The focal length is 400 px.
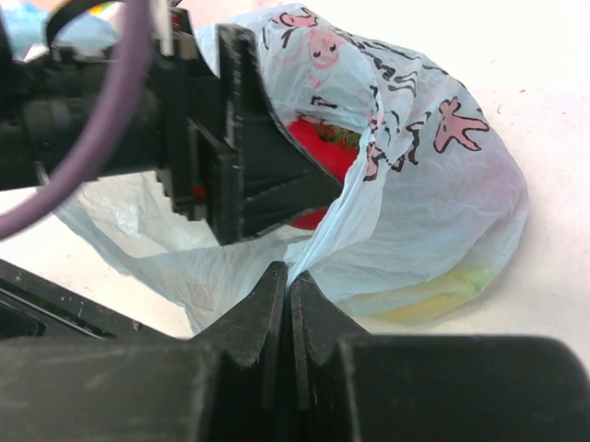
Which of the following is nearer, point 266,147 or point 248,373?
point 248,373

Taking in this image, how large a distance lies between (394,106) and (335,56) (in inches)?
2.34

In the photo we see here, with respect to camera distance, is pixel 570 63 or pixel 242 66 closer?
pixel 242 66

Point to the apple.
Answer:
(321, 152)

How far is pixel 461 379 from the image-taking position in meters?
0.03

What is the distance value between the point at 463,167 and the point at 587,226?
0.13 metres

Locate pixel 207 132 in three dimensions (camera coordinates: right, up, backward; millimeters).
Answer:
(-41, 42, -190)

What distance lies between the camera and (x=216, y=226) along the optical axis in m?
0.20

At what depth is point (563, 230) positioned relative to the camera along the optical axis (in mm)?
332

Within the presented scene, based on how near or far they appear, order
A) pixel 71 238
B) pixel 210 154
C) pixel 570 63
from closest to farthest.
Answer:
1. pixel 210 154
2. pixel 570 63
3. pixel 71 238

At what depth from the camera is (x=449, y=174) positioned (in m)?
0.28

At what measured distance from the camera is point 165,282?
0.29 metres

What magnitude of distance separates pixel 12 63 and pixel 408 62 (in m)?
0.23

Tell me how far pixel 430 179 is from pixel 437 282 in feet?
0.30

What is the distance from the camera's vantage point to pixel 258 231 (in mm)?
215

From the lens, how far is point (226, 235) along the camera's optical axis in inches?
7.82

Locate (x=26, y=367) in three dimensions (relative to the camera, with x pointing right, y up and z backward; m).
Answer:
(-0.021, -0.011, -0.031)

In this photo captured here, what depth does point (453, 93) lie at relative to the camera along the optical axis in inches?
11.59
